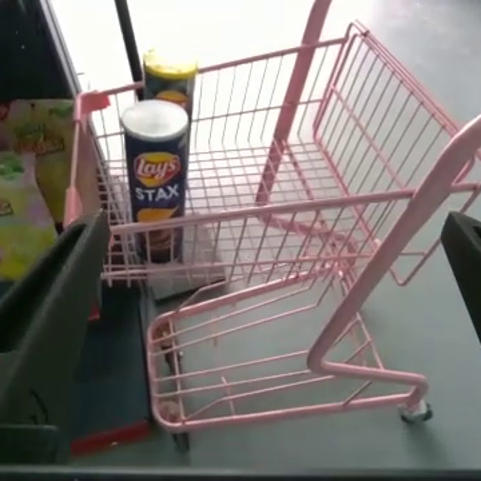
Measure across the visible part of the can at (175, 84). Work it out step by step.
Real span ≈ 6.3 cm
Endpoints: (144, 80), (195, 87)
Span in the image = sqrt((195 - 144)^2 + (87 - 80)^2) = 51 px
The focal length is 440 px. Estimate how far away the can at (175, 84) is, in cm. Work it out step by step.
Depth = focal length * real span / span in the image = 440 * 6.3 / 51 = 54.4 cm
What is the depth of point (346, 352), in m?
1.174
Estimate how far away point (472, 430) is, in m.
1.046
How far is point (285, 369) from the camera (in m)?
1.140
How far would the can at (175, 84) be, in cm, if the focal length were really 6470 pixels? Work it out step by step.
Depth = focal length * real span / span in the image = 6470 * 6.3 / 51 = 799.2 cm
